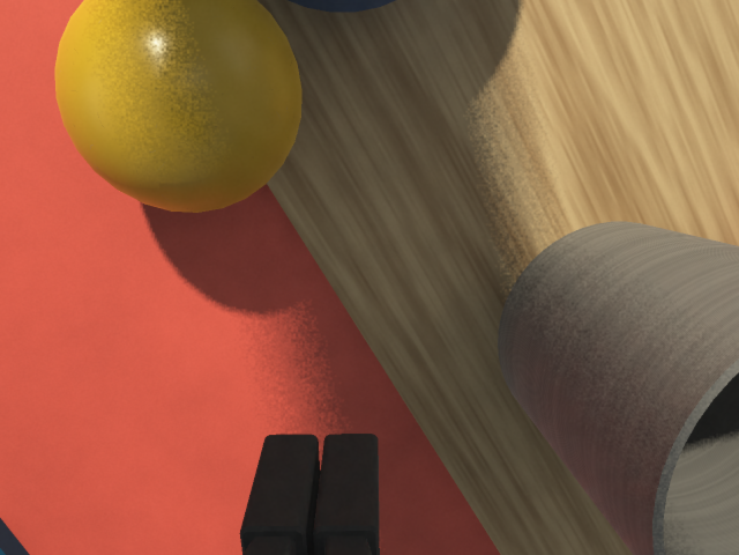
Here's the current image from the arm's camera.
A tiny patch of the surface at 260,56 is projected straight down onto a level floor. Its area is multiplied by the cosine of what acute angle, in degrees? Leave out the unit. 50
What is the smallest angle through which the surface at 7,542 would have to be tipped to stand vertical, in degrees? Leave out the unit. 0
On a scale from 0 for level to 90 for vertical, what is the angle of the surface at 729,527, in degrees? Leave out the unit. 89
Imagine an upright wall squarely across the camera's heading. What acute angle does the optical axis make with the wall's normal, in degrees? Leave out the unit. 75
